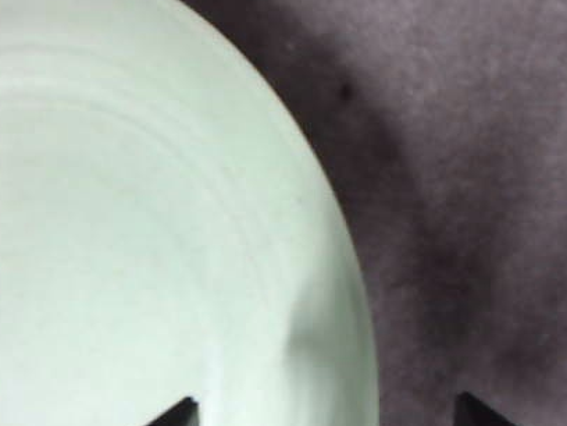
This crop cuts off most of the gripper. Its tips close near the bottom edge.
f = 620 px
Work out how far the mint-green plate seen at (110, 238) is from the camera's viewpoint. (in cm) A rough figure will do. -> 16
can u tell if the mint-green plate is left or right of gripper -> left
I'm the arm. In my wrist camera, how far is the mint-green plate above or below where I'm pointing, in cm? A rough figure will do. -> up by 2
